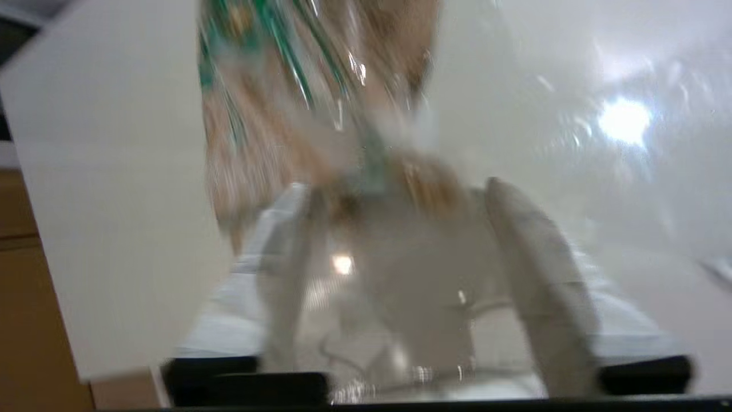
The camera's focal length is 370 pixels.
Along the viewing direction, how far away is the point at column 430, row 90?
I'd say 24.4 cm.
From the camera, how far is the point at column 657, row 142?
Approximately 20.1 cm.
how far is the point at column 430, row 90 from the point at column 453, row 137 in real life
Around 3.5 cm, point to point.
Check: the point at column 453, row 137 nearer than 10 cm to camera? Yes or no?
No
